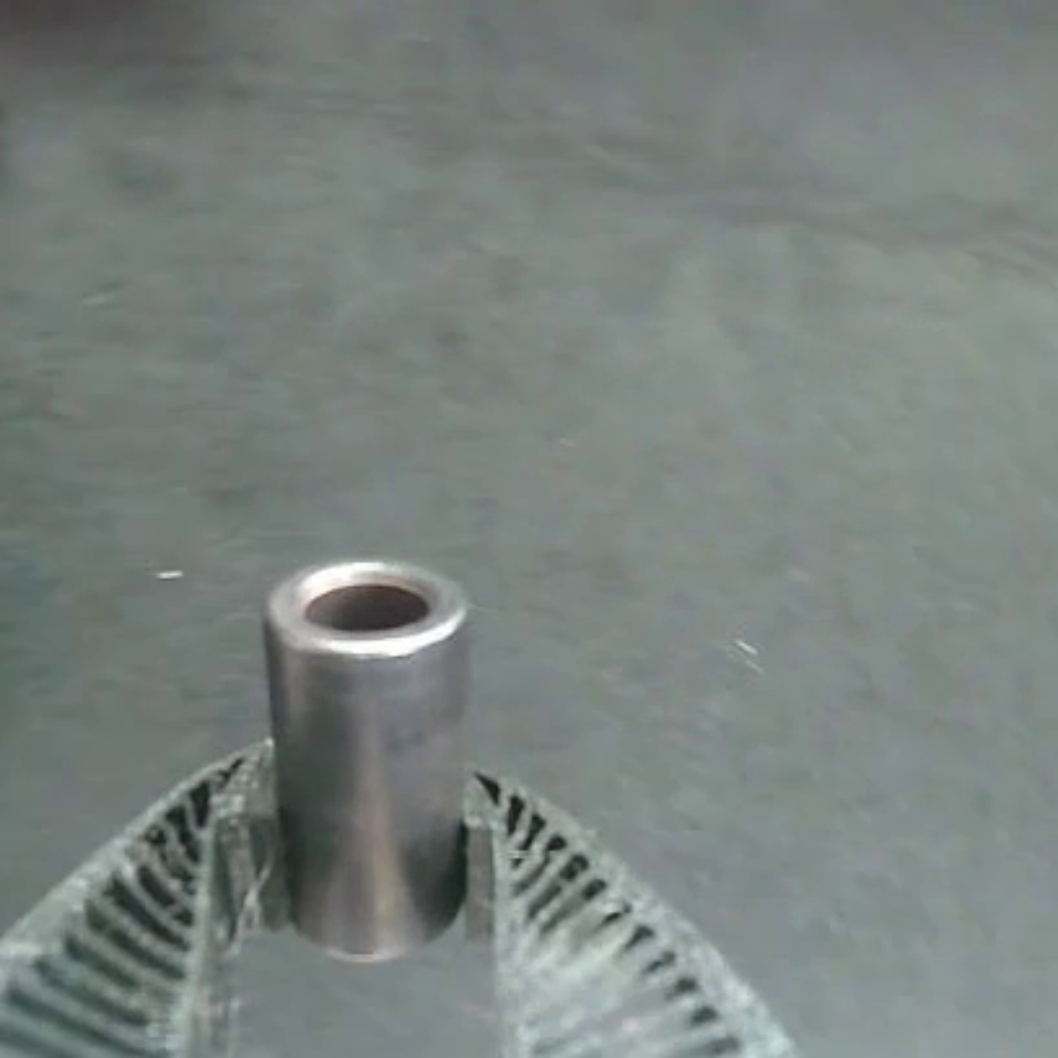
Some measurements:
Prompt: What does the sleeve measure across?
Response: 0.8 inches wide.

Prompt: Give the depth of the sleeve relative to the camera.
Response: Roughly 4.4 inches from the viewpoint.

